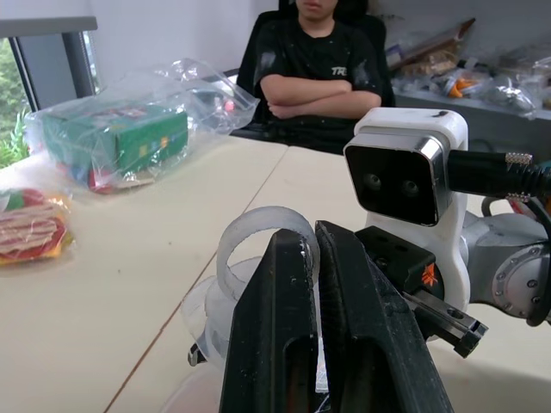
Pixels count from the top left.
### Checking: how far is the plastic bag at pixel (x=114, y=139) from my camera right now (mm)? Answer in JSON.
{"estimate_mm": 432}

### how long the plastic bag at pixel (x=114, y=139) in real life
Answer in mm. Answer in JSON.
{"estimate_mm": 333}

